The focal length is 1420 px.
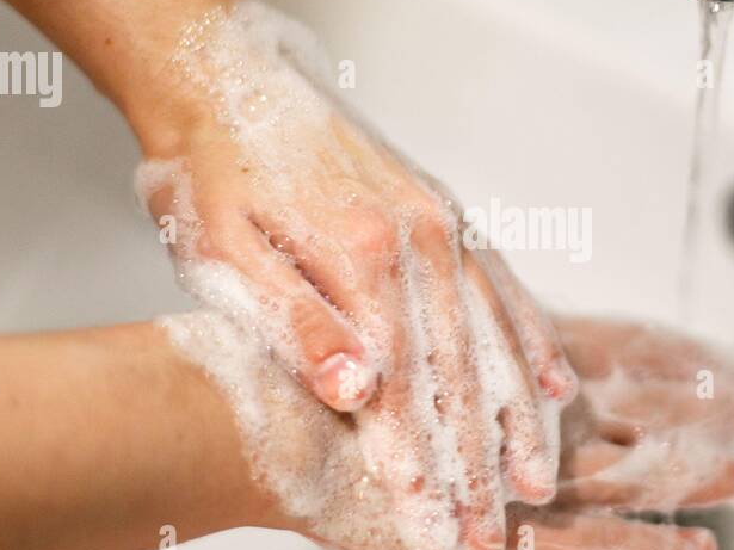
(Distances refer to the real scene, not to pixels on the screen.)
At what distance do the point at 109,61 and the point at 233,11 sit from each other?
2.5 inches

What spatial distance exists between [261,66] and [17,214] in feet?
0.82

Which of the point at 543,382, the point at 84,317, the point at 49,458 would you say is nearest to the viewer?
the point at 49,458

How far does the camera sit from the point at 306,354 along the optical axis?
1.90ft

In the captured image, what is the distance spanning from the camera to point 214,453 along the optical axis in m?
0.56

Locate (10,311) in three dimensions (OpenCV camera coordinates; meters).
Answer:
(-0.20, 0.02, 0.83)

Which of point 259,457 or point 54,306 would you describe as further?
point 54,306

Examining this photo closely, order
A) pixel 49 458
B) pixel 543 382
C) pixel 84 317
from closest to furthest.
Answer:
pixel 49 458 < pixel 543 382 < pixel 84 317

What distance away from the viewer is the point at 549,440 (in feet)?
2.00

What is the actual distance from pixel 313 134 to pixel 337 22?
0.86 feet

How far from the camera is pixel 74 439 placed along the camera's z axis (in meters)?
0.52

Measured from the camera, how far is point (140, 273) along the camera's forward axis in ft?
2.81

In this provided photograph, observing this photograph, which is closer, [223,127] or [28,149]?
[223,127]

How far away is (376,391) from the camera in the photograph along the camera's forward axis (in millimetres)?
582

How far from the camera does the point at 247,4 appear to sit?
69 centimetres

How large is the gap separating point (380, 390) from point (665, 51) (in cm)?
29

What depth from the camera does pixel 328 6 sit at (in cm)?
88

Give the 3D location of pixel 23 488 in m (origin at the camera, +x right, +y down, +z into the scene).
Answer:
(-0.12, 0.07, 0.51)

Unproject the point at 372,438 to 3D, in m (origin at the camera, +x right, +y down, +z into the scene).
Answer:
(0.00, 0.07, 0.58)

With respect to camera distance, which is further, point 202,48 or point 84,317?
point 84,317

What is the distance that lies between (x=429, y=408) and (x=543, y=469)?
59mm

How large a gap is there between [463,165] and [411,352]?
0.31m

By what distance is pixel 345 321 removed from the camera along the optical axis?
0.59m
